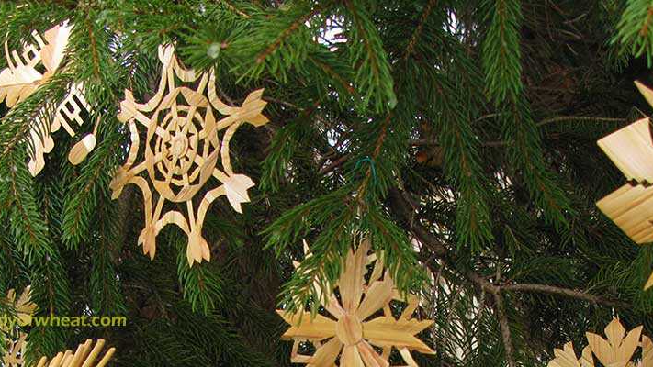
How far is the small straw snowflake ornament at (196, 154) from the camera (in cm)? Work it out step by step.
Edges: (189, 68), (190, 264)
Physical span ≈ 14.8 cm
Span in the image = √((190 - 189)² + (264 - 68)²) = 196 px
Focal length ≈ 920 px
Depth = focal length · physical span / span in the image = 920 · 14.8 / 196 = 69.5 cm
